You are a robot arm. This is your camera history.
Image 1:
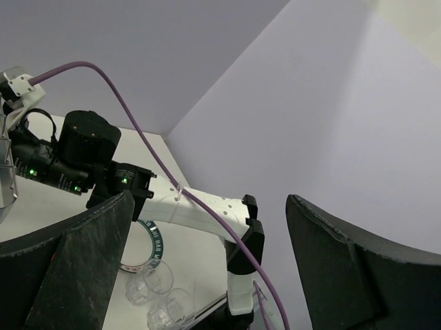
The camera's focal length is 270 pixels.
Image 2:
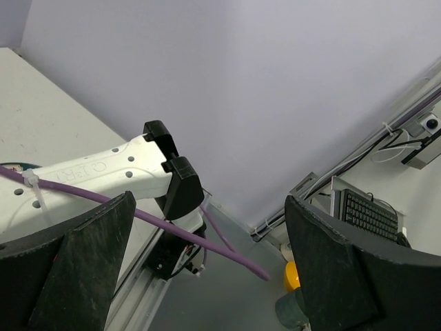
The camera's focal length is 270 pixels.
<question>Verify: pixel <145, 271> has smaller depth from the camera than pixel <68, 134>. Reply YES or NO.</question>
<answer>YES.</answer>
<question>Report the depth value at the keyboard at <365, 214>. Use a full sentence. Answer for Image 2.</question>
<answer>The range from the camera to the keyboard at <365, 214> is 734 mm.</answer>
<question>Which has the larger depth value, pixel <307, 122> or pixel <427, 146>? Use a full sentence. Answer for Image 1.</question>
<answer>Out of pixel <307, 122> and pixel <427, 146>, the one further from the camera is pixel <307, 122>.</answer>
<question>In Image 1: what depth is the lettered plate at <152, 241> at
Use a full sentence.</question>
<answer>The lettered plate at <152, 241> sits 771 mm from the camera.</answer>
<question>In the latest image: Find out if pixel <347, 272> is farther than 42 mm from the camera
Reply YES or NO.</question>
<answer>YES.</answer>
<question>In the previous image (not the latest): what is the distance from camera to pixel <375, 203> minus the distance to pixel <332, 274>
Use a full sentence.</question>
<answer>Compared with pixel <332, 274>, pixel <375, 203> is farther from the lens by 709 mm.</answer>
